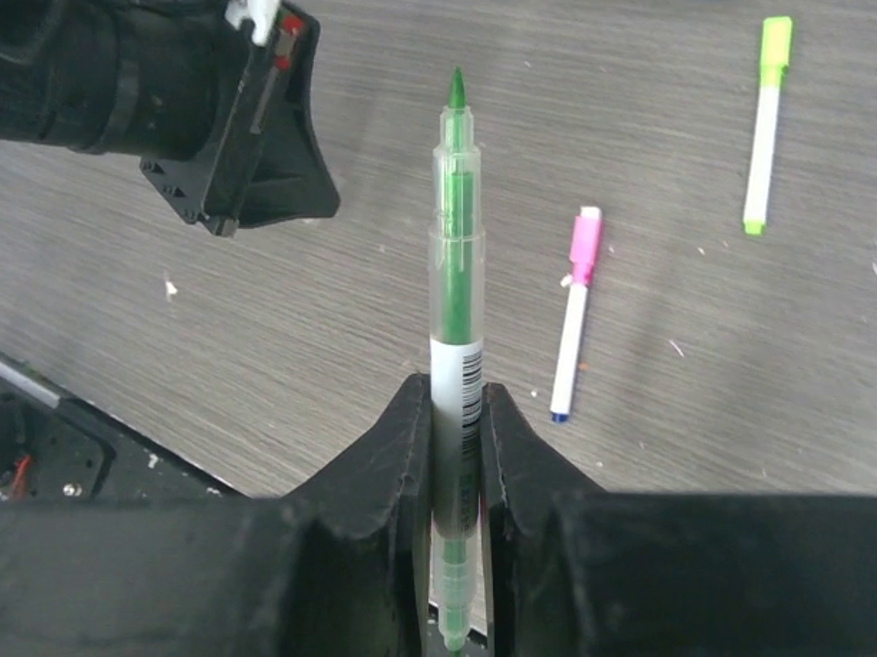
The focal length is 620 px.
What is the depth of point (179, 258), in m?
0.431
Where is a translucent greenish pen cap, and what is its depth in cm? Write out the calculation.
Location: (778, 26)
Edge pixels: (773, 86), (778, 16)
Span in the image = √((778 - 773)² + (86 - 16)²) = 70 px
Physical span ≈ 3.4 cm
Distance = focal length · physical span / span in the image = 620 · 3.4 / 70 = 30.1 cm
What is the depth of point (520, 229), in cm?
34.6
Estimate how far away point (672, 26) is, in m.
0.331
